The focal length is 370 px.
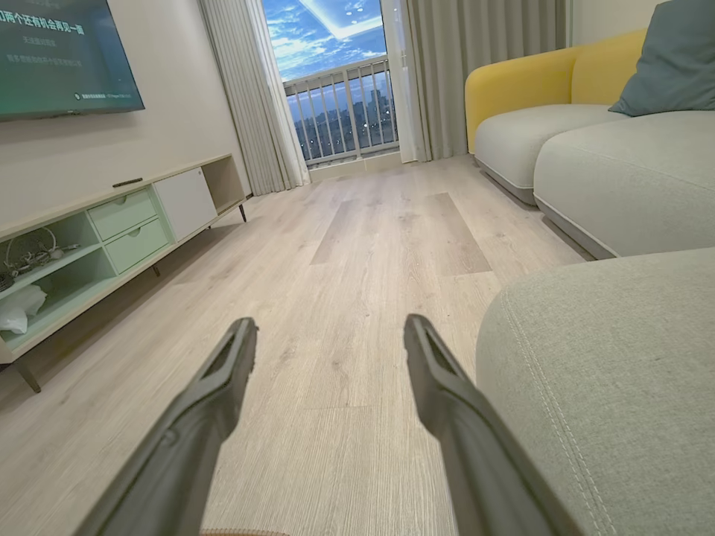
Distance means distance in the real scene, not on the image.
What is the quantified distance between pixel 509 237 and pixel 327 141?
105.36 inches

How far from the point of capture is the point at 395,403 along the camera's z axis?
810mm

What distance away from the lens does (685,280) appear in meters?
0.387

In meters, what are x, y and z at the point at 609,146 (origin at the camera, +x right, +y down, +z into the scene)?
(0.709, -0.344, 1.092)

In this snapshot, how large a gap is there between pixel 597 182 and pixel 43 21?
2.216 m

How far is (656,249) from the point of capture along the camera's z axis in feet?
2.709

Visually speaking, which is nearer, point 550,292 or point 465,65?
point 550,292

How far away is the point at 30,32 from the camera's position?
4.539 feet

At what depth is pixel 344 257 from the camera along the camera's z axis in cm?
165.6

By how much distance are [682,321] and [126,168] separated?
2363 millimetres

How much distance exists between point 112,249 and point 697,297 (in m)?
1.697

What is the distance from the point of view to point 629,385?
0.288 metres

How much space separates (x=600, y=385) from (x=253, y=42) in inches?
147.79

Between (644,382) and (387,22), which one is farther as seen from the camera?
(387,22)

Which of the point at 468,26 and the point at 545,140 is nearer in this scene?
the point at 545,140

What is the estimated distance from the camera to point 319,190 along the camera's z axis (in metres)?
3.260

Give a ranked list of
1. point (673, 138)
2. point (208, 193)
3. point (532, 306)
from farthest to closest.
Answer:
1. point (208, 193)
2. point (673, 138)
3. point (532, 306)

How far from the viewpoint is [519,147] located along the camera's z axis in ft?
5.520

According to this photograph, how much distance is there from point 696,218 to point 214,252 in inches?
81.51

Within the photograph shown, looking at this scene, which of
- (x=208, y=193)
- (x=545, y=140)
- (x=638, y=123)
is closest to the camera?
(x=638, y=123)

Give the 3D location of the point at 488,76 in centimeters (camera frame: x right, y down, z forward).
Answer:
(86.8, -127.8, 253.3)

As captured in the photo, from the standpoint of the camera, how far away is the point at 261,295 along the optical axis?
4.815 ft

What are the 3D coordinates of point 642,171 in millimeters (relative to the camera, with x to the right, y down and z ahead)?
(650, -221, 887)
